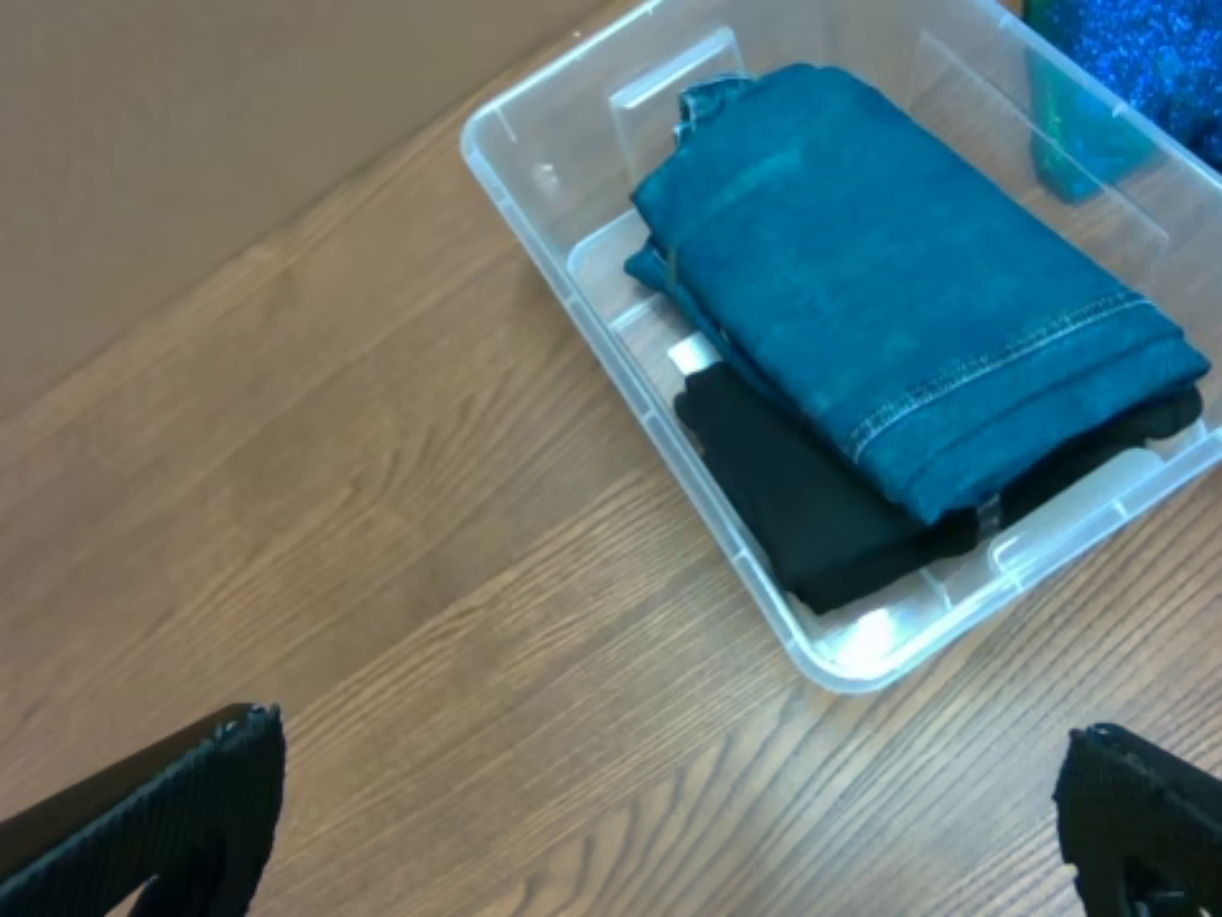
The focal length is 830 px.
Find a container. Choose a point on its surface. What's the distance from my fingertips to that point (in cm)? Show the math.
Where the fingertips would meet: at (669, 753), depth ≈ 9.5 cm
Container: at (563, 141), depth ≈ 50.9 cm
Ahead = object depth - fingertip depth = 50.9 - 9.5 = 41.4 cm
Right of the fingertips ≈ -7.0 cm
Down from the fingertips ≈ -23.1 cm
Total distance = √(ahead² + right² + down²) = √(41.4² + (-7.0)² + (-23.1)²) = 47.9 cm
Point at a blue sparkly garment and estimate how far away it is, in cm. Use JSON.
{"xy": [1202, 62], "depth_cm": 48.9}
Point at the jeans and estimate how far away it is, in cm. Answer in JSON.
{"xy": [905, 306], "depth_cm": 41.9}
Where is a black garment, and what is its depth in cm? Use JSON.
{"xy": [841, 538], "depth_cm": 40.6}
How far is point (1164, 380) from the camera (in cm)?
38.5
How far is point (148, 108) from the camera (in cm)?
55.7
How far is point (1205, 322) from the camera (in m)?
0.404
